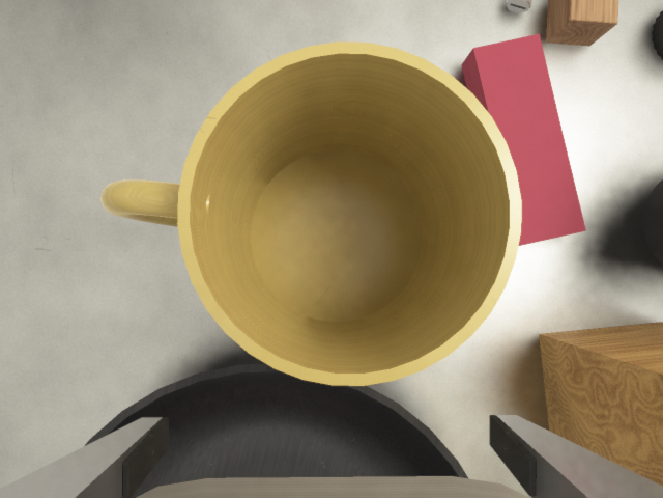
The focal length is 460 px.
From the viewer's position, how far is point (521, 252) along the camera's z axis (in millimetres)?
221

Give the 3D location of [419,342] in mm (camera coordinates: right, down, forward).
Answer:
(24, 26, 128)

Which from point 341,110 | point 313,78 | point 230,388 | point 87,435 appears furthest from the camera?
point 87,435

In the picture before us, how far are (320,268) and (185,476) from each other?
11.2 cm

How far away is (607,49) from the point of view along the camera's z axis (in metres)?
0.225

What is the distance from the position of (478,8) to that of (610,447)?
0.657 ft

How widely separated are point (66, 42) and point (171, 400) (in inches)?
6.86

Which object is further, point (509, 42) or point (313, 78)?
point (509, 42)

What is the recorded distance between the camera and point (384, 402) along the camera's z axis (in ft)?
0.571

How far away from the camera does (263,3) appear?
22.2 cm

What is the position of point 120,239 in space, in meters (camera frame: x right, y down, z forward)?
(-0.099, -0.005, 0.217)

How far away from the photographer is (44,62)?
219mm

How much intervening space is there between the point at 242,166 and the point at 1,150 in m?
0.139

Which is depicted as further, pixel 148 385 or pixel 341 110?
pixel 148 385

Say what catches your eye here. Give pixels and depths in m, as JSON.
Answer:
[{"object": "block", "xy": [528, 133], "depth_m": 0.205}, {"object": "cube", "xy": [580, 21], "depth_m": 0.204}, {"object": "mug", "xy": [343, 213], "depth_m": 0.216}]

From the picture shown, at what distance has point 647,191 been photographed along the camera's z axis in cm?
22.4

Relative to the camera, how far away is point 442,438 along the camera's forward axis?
0.715ft

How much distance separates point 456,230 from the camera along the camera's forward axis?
0.162 m
